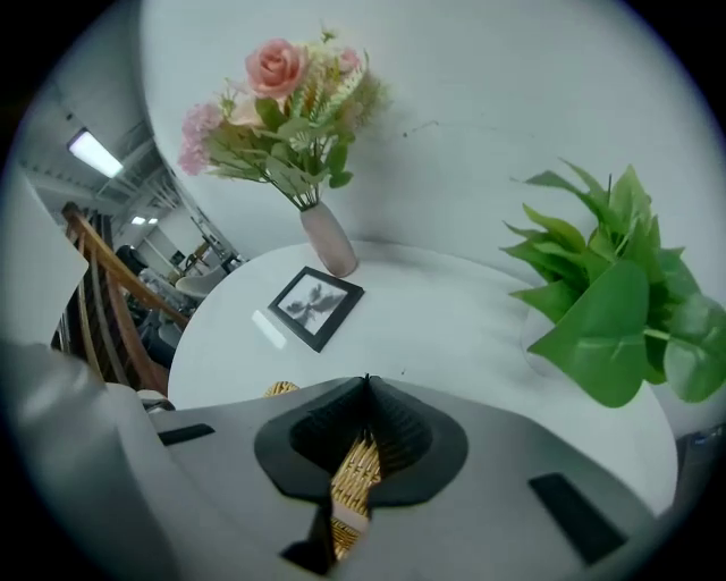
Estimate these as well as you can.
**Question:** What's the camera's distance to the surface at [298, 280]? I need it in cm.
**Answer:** 32.7

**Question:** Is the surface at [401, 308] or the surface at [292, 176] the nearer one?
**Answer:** surface at [292, 176]

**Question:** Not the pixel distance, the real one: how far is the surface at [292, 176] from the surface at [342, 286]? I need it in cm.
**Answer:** 17.3

